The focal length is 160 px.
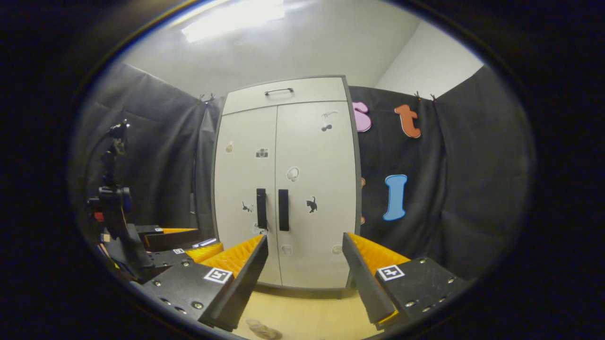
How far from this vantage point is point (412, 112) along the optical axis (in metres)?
0.82

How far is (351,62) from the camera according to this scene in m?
1.69

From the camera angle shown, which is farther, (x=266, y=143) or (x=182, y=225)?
(x=182, y=225)

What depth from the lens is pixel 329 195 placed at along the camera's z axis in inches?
17.61

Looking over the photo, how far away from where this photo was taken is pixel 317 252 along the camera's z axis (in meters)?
0.43

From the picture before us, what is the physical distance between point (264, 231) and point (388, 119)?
39.68 inches

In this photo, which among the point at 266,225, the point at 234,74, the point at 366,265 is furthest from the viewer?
the point at 234,74

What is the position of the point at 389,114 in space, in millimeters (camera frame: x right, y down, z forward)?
(589, -461, 834)

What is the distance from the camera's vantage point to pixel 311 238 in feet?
1.43

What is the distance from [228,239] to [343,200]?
1.456 feet

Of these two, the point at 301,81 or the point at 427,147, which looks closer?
the point at 301,81

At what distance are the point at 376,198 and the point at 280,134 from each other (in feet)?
2.24

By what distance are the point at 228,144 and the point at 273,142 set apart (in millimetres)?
186

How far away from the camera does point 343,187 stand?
446 mm

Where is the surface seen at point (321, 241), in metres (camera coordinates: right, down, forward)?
(0.058, 0.243, 0.431)

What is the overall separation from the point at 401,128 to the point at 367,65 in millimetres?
1953

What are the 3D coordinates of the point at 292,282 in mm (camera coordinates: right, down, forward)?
(-38, 455, 422)

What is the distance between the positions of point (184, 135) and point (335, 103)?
0.98 metres

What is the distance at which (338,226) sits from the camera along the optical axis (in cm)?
43.2

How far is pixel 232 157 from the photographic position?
50.2 cm

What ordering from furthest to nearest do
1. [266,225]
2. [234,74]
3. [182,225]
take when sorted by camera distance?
[234,74] → [182,225] → [266,225]

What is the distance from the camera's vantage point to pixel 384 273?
6.1 centimetres

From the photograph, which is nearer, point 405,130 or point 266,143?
point 266,143
